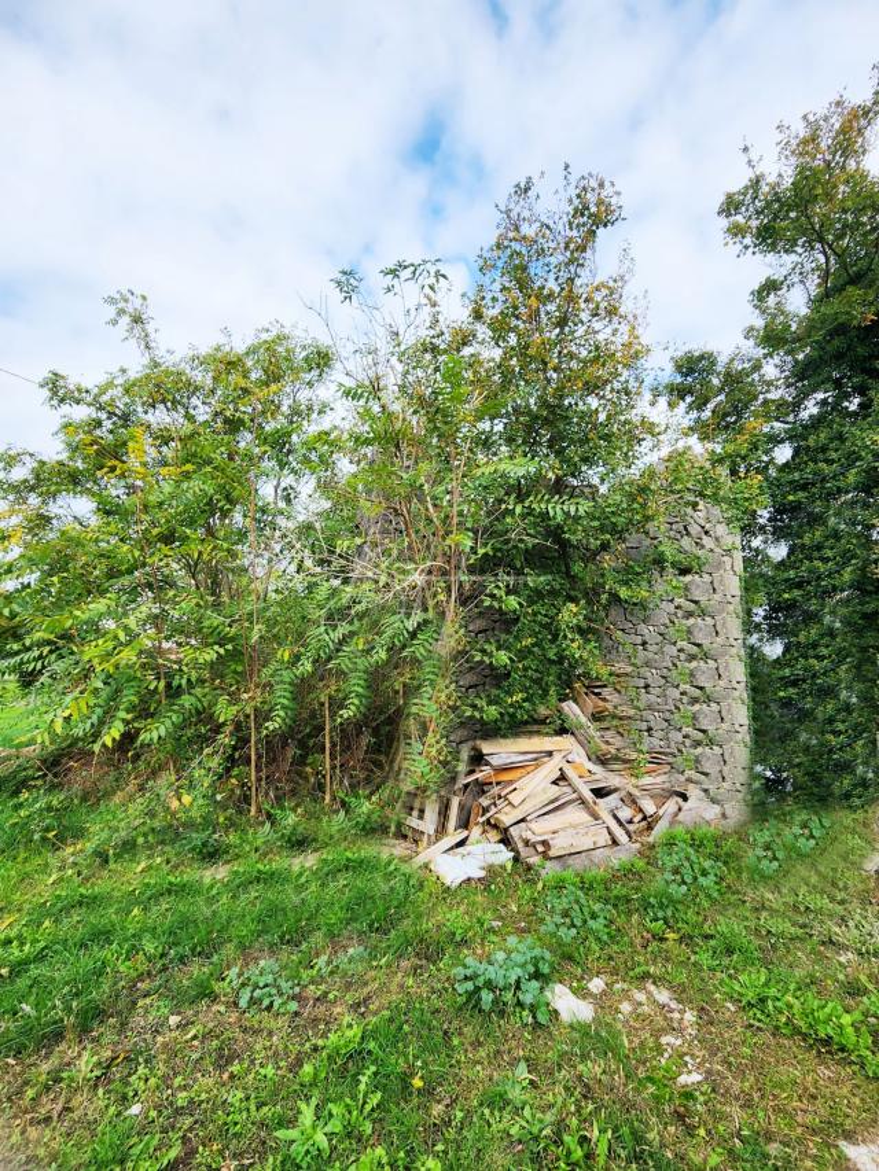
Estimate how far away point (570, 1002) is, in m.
2.594
